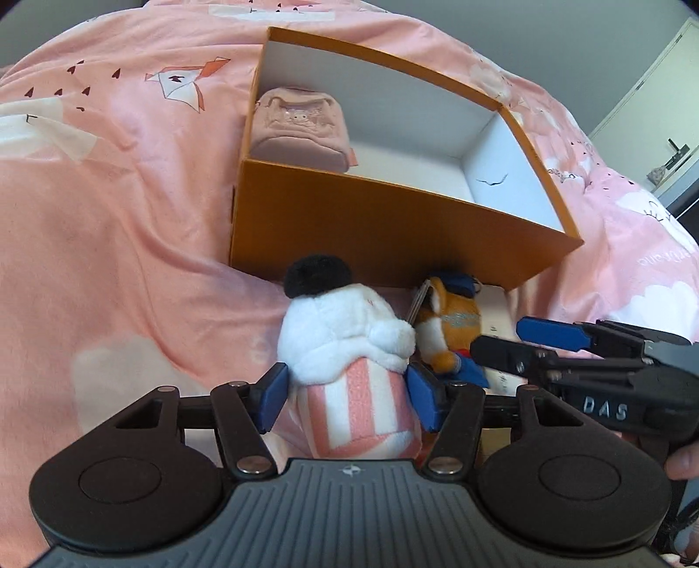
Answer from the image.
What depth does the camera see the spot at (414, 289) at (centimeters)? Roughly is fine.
around 27 cm
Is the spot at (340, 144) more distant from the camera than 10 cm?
yes
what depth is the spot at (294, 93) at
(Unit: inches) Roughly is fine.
around 10 in
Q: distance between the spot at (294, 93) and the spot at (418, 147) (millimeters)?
around 181 mm
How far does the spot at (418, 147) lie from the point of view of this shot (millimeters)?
around 374 mm
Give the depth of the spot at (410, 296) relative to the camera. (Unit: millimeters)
around 267 mm
